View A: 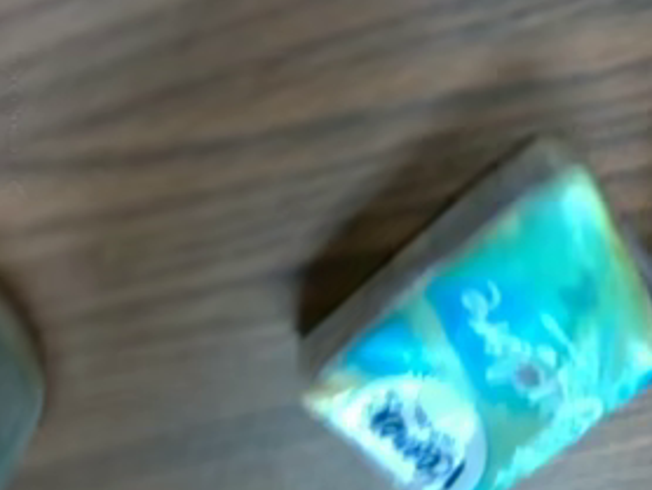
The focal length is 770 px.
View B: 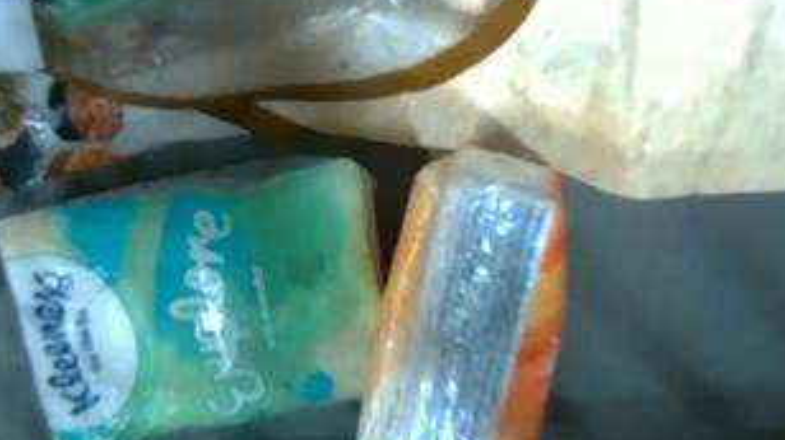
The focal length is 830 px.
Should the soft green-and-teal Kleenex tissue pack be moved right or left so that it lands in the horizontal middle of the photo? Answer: right
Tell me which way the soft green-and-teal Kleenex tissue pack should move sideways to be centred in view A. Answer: left
